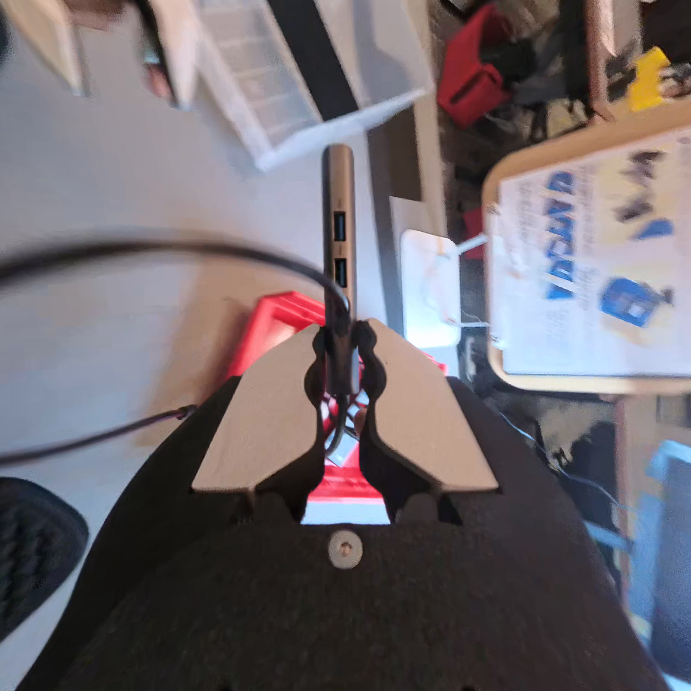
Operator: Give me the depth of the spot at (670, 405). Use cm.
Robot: It's roughly 182.8 cm from the lens.
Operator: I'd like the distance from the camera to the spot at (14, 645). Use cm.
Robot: Roughly 26.2 cm.
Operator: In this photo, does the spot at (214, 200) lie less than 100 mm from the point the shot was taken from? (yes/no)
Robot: No
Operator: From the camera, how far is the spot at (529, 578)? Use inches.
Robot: The depth is 1.8 in.
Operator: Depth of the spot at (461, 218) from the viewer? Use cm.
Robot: Roughly 183.9 cm.
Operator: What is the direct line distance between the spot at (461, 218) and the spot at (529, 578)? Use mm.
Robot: Close to 2102 mm.
